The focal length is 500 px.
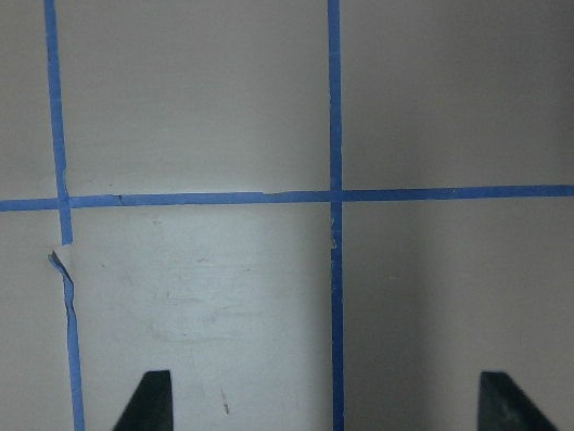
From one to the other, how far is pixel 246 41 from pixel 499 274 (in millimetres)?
299

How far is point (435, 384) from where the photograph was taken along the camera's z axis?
0.461 meters

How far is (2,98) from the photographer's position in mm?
432

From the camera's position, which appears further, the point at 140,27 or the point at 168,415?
the point at 140,27

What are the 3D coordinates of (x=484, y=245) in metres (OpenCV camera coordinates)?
(0.173, 0.027, 0.444)

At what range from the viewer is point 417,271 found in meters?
0.448

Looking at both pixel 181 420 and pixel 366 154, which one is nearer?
pixel 366 154

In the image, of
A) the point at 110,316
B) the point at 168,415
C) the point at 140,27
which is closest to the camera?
the point at 168,415

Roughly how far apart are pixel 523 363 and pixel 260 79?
0.344 metres

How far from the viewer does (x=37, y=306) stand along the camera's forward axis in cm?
45.6

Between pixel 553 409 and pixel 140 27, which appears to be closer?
pixel 140 27

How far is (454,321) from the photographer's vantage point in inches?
17.85

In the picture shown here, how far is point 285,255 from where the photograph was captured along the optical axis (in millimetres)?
448

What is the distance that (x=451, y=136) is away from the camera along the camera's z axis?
1.417 ft

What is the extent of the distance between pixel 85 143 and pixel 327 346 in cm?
28.0

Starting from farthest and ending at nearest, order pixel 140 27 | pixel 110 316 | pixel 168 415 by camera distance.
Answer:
pixel 110 316 > pixel 140 27 > pixel 168 415

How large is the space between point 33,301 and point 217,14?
30.3 centimetres

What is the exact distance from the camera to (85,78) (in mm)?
429

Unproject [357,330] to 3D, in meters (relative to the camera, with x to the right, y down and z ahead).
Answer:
(0.063, 0.103, 0.456)

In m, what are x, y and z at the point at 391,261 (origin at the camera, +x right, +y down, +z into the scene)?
(0.092, 0.040, 0.447)

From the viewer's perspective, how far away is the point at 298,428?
0.469 meters

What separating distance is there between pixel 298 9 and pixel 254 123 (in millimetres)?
102

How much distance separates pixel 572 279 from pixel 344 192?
216 millimetres
